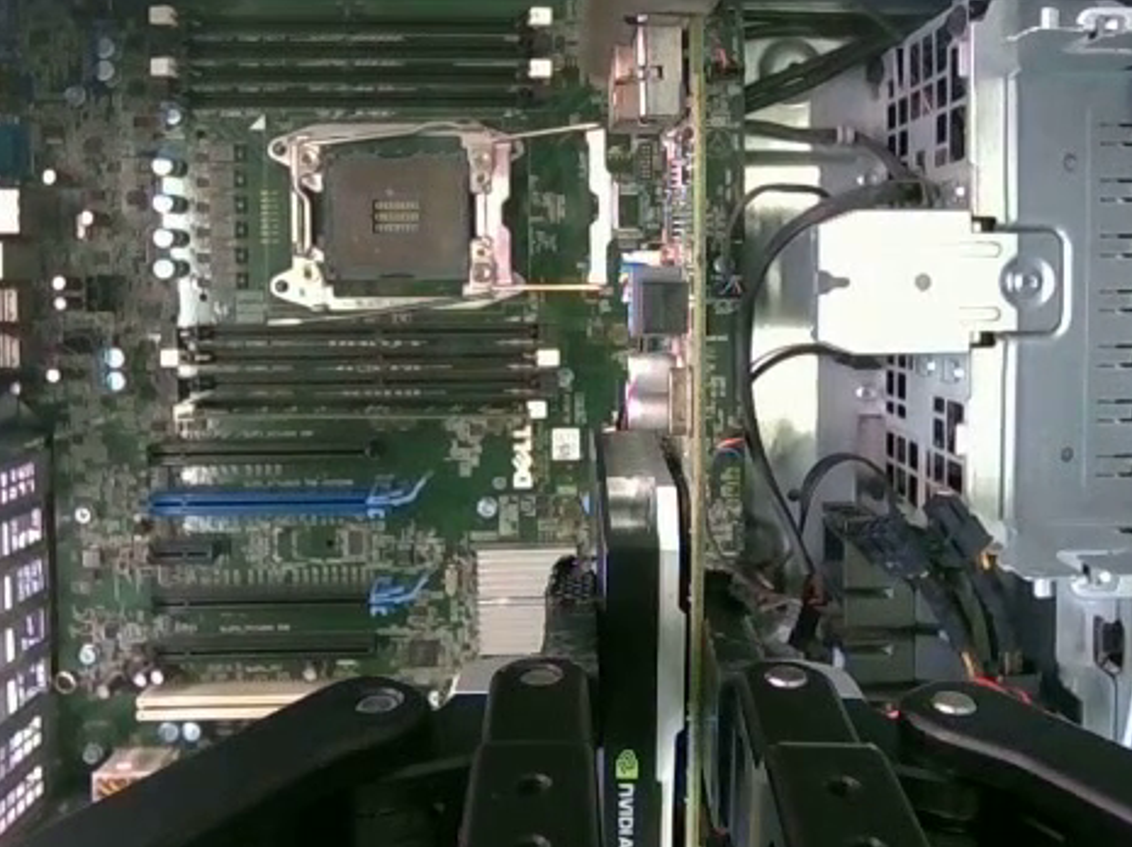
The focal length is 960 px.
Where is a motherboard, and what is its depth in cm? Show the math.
Position in the image: (346, 283)
Endpoints: (23, 380), (729, 380)
Apparent size = 729 − 23 = 706 px
True size ≈ 28.7 cm
Distance from the camera = focal length × true size / apparent size = 960 × 28.7 / 706 = 39.0 cm
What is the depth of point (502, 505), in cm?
39.7
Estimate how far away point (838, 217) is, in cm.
32.0
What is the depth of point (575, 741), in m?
0.090
